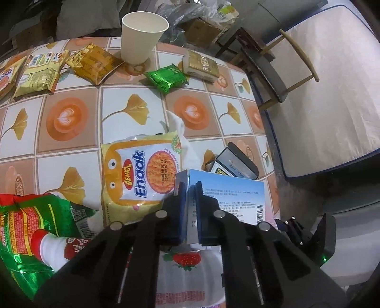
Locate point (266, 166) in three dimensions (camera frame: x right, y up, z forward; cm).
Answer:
(16.9, -3.6, 29.8)

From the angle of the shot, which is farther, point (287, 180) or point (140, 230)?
point (287, 180)

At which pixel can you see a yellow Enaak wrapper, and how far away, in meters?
(140, 178), 0.122 meters

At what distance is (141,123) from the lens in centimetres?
19.1

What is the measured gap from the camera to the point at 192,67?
0.793 ft

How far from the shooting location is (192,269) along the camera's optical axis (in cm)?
9.4

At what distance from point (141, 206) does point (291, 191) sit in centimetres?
163.4

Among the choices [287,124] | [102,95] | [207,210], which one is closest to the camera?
[207,210]

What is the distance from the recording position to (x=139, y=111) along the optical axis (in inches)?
7.61

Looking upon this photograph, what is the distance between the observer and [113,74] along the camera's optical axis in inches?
7.34

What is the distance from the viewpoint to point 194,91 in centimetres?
25.7

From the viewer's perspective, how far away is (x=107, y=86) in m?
0.177

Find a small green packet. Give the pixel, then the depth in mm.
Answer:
(166,78), 205 mm

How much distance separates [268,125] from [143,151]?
144.9 centimetres

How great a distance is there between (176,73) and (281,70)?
146.6cm

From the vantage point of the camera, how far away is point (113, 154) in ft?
0.380

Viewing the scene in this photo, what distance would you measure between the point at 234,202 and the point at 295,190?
164.4 cm

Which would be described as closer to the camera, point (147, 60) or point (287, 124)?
point (147, 60)

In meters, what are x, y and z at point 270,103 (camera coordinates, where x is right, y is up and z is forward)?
(0.467, 0.277, 0.741)

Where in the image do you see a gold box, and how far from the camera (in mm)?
(202, 65), 251 mm

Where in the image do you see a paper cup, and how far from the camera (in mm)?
(143, 33), 143 mm
